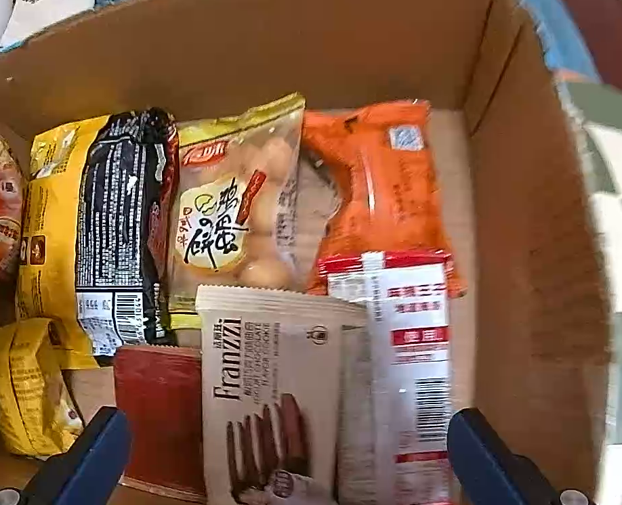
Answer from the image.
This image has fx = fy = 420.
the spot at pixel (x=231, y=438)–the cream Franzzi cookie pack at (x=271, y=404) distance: 26 mm
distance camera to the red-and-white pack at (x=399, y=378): 188 mm
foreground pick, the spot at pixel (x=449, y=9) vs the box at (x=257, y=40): the spot at pixel (x=449, y=9)
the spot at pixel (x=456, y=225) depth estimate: 222 mm
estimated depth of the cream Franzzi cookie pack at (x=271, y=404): 175 mm
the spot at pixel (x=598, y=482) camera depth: 95 mm
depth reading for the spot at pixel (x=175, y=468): 200 mm
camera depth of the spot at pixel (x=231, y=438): 175 mm
